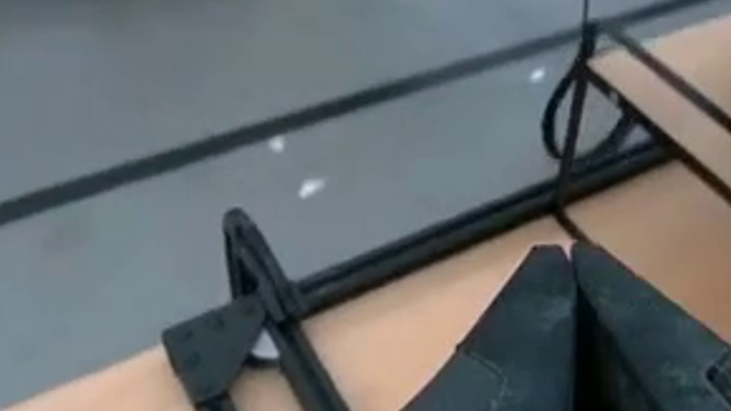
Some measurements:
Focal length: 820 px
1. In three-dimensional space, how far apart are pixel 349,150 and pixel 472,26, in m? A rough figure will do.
0.63 metres
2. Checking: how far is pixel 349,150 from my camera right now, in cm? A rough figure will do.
195 centimetres
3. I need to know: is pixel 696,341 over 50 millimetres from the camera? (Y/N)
Y
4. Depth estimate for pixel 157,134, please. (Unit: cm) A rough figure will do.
200 centimetres
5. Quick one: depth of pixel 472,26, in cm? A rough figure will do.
231 centimetres
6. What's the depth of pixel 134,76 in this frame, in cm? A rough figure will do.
216 centimetres
